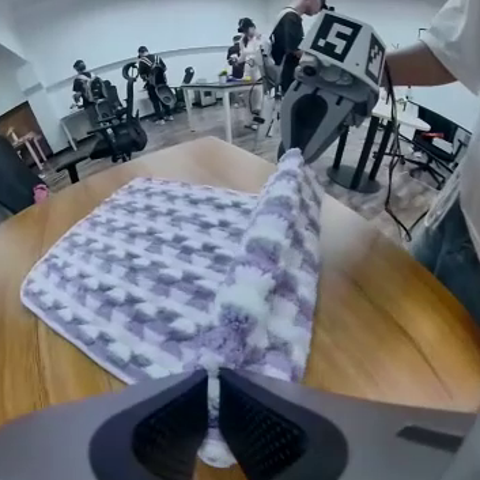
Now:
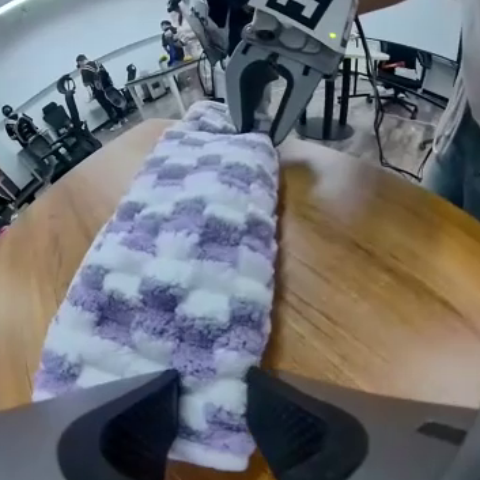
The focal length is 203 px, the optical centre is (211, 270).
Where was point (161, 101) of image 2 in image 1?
[208, 109]
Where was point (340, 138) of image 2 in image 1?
[367, 191]
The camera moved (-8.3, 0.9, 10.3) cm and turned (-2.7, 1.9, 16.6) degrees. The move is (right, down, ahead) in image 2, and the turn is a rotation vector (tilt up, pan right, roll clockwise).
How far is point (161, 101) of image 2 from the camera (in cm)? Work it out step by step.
Same point in image 1: (208, 109)
Lens distortion: too large to triangulate
Depth: about 297.7 cm
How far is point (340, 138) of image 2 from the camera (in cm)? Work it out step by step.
Same point in image 1: (367, 191)
Lens distortion: too large to triangulate
Depth: about 143.6 cm
